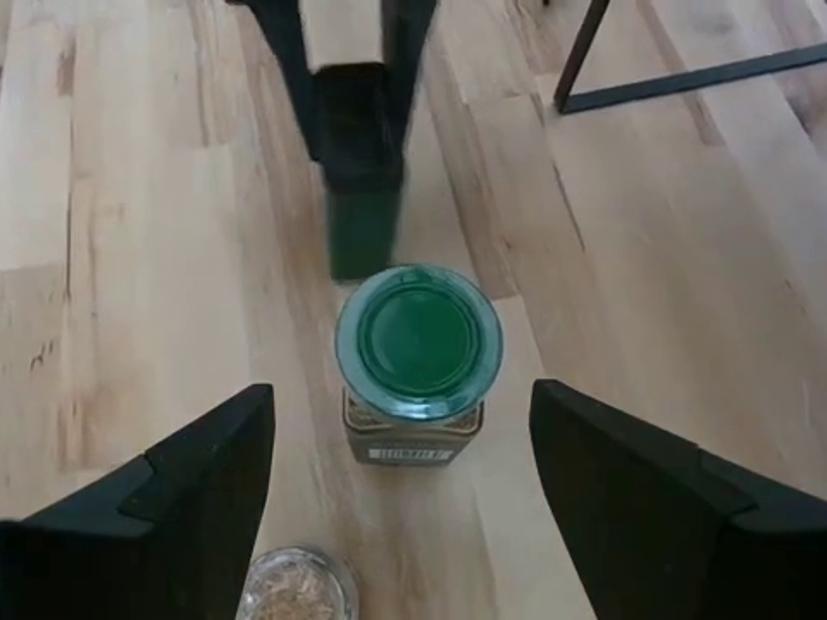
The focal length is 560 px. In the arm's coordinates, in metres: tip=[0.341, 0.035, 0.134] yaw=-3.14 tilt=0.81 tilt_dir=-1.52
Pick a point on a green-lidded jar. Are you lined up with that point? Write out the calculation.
Green-lidded jar: pixel (417, 329)
Going straight down, the gripper lands at: (395, 502)
Offset right in the image ~ 0.005 m
Offset up in the image ~ 0.031 m
Image right, in the arm's axes = (cos(yaw), sin(yaw)) = (cos(-3.14), sin(-3.14)) = (-1.000, -0.002)
Image up, in the arm's axes = (-sin(yaw), cos(yaw)) = (0.002, -1.000)
Move = offset right * image right + offset up * image up = 0.005 * (-1.000, -0.002) + 0.031 * (0.002, -1.000) = (-0.005, -0.031) m
Goal = tip + move = (0.341, 0.035) + (-0.005, -0.031) = (0.336, 0.004) m
Distance to move = sqrt((-0.005)**2 + (-0.031)**2) = 0.031 m
Lined up (within 0.02 m)? 0.031 >= 0.02, so no
